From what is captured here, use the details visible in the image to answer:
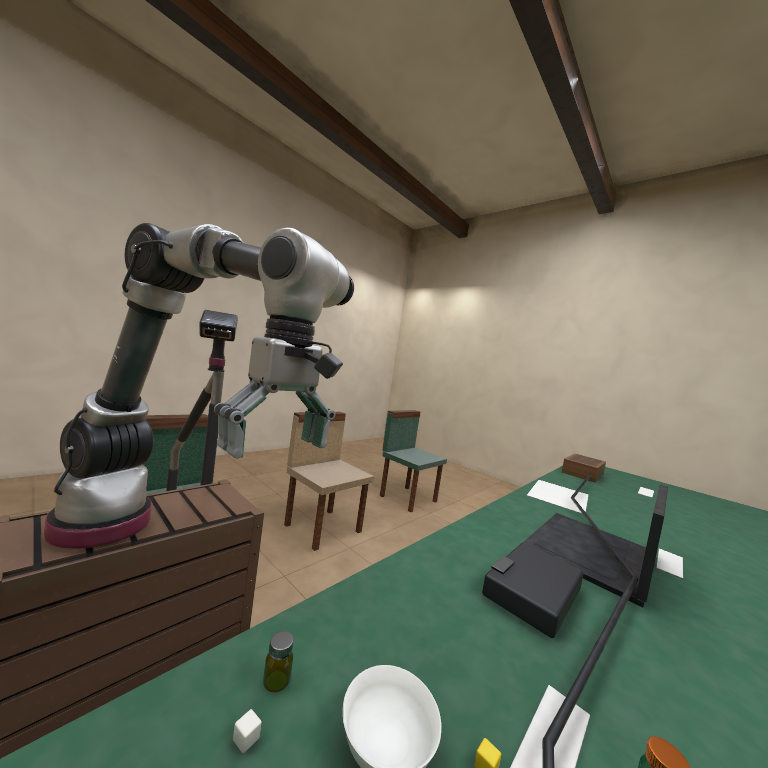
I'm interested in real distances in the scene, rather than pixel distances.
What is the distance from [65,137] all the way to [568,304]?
4.901m

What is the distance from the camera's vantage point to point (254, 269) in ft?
1.709

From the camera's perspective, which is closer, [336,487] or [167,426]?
[167,426]

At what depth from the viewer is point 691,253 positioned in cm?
313.2

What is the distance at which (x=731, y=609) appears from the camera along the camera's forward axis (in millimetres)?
957

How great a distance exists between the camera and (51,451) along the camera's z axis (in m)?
2.667

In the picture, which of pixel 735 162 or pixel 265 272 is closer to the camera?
pixel 265 272

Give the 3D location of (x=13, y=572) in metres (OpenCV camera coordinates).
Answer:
(-0.658, 0.335, 0.575)

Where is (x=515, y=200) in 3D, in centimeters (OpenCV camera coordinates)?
(168.3, -234.9, 414.0)

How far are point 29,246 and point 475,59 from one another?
3581 millimetres

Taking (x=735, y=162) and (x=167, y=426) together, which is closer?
(x=167, y=426)

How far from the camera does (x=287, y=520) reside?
7.877 ft

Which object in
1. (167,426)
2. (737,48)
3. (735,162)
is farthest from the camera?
(735,162)

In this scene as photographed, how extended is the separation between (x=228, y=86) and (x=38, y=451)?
3.559 metres

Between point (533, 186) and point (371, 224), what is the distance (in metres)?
2.174

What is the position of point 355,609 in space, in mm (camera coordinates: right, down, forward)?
(-66, 522, 749)

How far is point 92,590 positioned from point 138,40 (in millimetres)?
4007

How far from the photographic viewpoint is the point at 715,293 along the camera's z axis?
9.870 ft

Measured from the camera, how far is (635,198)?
344.9 cm

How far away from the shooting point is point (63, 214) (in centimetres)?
251.5

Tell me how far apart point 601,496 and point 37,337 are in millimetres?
4109

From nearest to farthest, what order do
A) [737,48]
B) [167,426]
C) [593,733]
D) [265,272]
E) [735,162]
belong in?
[265,272], [593,733], [167,426], [737,48], [735,162]

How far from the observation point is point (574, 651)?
0.720 meters
